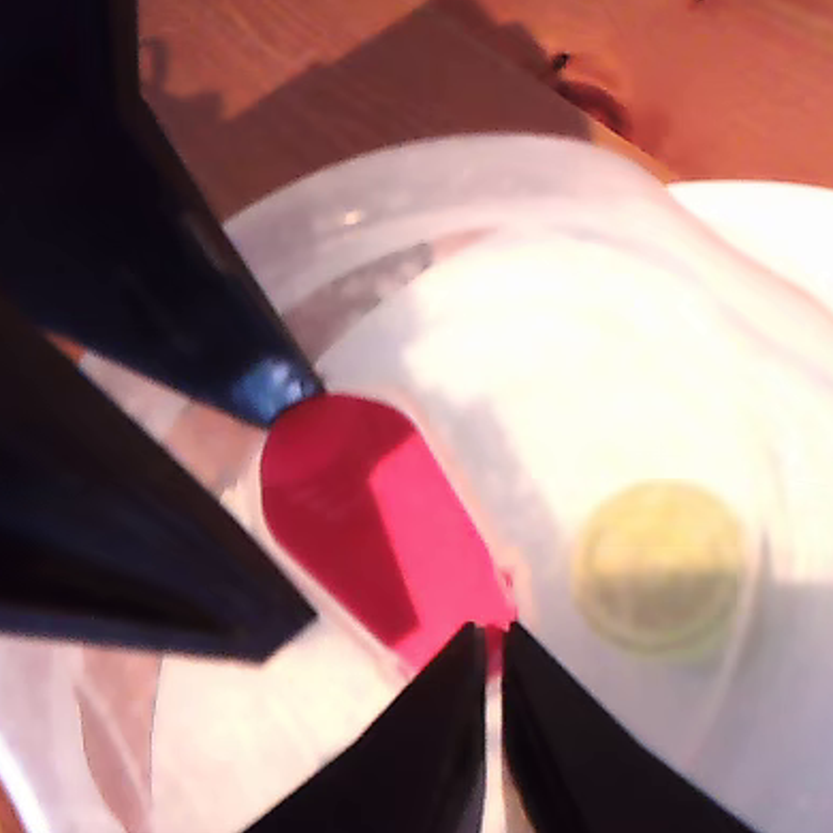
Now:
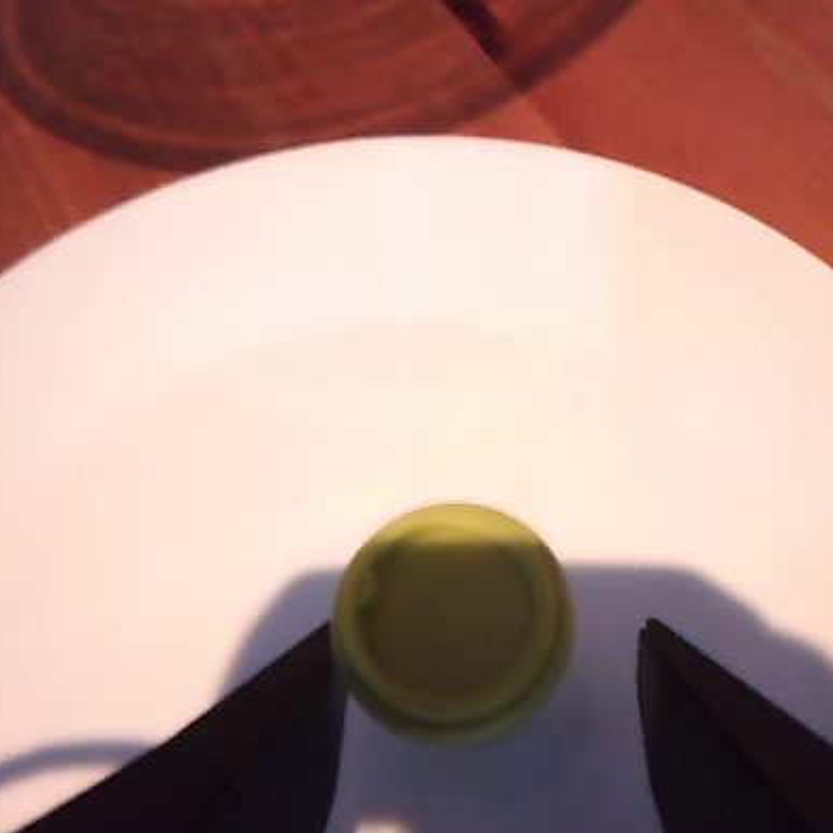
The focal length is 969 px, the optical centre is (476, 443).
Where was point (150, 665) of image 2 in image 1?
hidden
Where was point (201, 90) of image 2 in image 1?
hidden
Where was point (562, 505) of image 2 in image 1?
[761, 493]
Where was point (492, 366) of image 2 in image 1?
[677, 392]
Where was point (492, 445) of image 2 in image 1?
[691, 457]
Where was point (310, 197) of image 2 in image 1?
[501, 295]
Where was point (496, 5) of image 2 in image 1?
[617, 90]
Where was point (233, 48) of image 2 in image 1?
hidden
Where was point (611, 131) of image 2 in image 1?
[738, 167]
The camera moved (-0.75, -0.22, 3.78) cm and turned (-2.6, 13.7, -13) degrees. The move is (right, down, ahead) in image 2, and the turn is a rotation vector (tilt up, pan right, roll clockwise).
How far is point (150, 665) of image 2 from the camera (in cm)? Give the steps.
Match in image 1: hidden, so can't triangulate
Depth by eye ≈ 15.8 cm
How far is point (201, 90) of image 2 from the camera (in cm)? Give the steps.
Match in image 1: hidden, so can't triangulate
Depth by eye ≈ 22.5 cm
